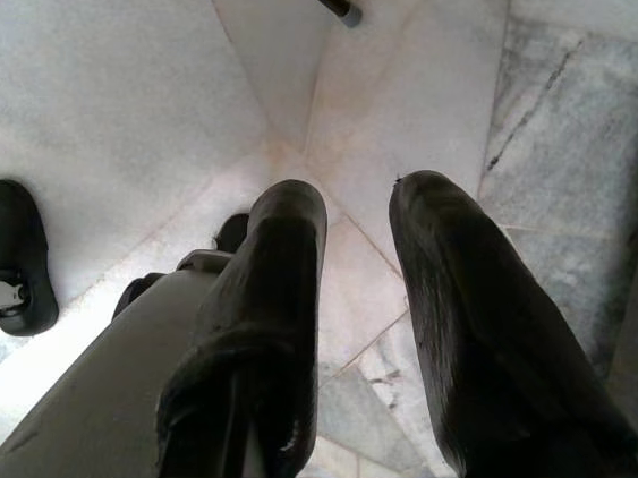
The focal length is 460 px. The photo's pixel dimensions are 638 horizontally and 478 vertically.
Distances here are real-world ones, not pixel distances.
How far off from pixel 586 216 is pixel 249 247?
27.87 inches

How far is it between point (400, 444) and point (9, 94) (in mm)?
705

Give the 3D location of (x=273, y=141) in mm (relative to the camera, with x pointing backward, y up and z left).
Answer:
(-596, 127, 58)

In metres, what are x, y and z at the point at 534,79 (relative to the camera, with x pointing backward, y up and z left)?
(-0.614, 0.217, -0.294)

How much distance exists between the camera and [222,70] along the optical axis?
22.89 inches

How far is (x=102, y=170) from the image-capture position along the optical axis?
22.59 inches

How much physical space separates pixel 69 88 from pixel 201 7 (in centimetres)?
18.9

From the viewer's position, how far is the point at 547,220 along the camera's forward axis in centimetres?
65.1

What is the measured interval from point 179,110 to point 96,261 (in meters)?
0.220

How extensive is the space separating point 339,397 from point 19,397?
1.438 feet

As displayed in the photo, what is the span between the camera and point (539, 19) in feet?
1.970

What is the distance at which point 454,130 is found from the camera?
0.612 metres

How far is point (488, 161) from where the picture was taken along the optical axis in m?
0.626

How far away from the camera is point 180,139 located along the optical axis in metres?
0.584

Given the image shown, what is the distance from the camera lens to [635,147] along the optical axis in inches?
25.50

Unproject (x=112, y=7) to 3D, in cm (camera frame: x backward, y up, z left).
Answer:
(-55.6, 27.9, 24.8)

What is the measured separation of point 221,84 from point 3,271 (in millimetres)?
353

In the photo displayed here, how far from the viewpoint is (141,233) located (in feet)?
1.946
